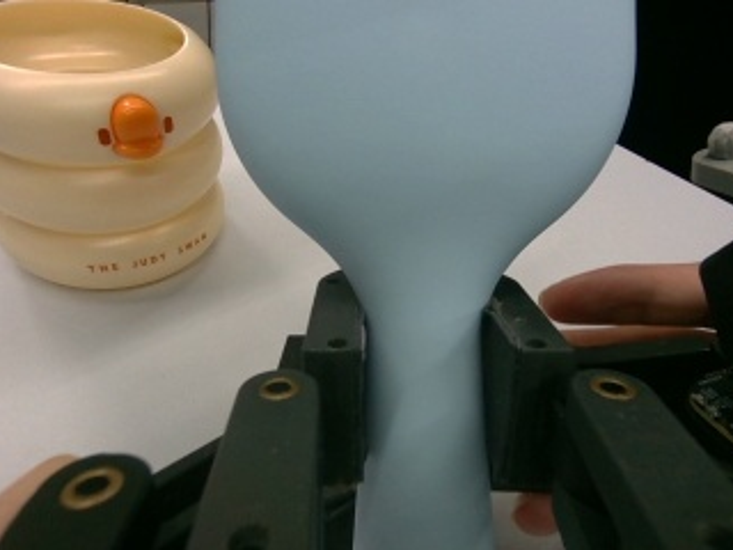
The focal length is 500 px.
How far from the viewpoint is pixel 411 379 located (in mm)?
91

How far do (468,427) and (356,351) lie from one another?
31 mm

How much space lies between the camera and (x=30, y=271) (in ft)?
0.74

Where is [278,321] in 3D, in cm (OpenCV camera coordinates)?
(-4.2, 2.2, 23.6)

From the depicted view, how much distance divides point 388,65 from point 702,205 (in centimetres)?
41.4

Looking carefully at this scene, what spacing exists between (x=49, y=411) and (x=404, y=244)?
170 mm

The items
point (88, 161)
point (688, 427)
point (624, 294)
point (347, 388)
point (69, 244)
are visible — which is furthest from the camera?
point (69, 244)

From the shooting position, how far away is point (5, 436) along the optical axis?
6.98 inches

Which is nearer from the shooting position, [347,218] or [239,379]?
[347,218]

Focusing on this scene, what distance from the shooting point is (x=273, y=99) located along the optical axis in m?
0.08

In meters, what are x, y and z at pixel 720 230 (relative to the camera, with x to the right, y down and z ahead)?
(0.267, -0.034, 0.368)

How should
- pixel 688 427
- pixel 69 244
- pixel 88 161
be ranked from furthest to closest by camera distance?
pixel 69 244 → pixel 88 161 → pixel 688 427

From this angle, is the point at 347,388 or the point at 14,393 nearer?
the point at 347,388

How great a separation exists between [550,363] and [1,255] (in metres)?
0.26

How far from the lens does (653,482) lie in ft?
0.17

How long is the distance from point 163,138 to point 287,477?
0.542 ft

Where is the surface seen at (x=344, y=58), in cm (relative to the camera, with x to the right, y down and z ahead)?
(-0.3, -3.3, 7.5)

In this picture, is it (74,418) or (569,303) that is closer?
(569,303)

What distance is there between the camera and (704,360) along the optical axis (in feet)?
0.40

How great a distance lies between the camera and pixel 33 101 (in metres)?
0.17

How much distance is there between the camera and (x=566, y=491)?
2.78 inches

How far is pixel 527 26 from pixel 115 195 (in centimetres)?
17.1

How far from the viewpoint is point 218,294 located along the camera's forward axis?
24.3cm
